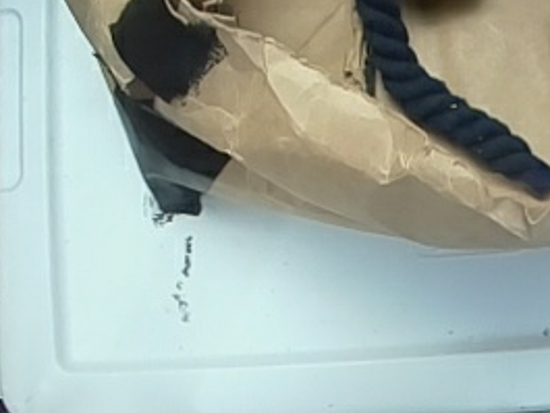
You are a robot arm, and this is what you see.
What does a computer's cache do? It keeps frequently used data close at hand so it can be accessed faster.
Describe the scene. A crumpled brown paper item with black patches rests on a pale, smooth plastic-looking surface with a raised edge. A dark blue twisted cord lies against the paper at the upper right. There are small dark marks on the pale surface.
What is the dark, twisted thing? A rope or cord
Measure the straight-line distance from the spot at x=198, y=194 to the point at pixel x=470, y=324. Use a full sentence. The segment joining the spot at x=198, y=194 and the point at pixel x=470, y=324 has a length of 127 millimeters.
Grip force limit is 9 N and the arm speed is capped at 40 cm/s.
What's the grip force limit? 9 N
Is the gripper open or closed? Can't tell; no gripper is clearly visible
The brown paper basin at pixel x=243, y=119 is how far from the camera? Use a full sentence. The estimated depth of the brown paper basin at pixel x=243, y=119 from the camera is 186 millimeters.
